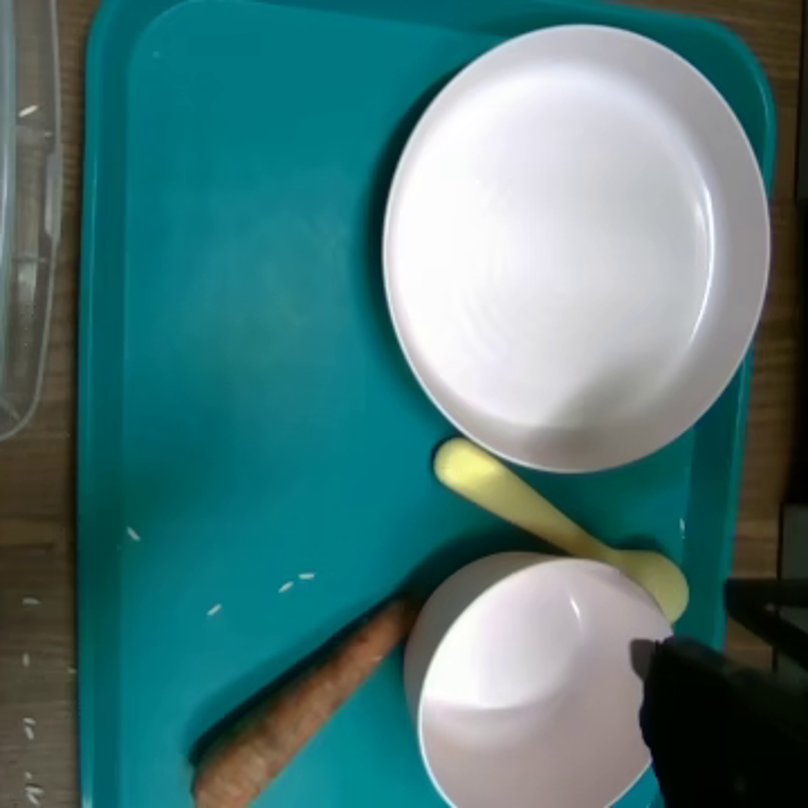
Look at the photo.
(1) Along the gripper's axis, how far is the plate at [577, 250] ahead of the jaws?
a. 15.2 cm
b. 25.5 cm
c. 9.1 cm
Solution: b.
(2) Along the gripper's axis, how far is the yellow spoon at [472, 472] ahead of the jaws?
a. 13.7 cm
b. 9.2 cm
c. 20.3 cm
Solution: c.
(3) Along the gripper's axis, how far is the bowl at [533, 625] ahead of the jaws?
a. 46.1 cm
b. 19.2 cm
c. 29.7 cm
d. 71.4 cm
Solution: b.
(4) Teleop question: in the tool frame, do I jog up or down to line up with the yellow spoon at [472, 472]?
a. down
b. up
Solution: a.
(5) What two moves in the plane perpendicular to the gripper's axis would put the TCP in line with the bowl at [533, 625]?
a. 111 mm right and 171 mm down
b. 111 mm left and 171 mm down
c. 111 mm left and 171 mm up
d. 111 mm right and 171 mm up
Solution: a.
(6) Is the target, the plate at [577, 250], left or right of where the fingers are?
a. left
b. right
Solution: b.
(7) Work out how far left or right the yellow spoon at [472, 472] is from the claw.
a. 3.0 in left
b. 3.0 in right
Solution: b.
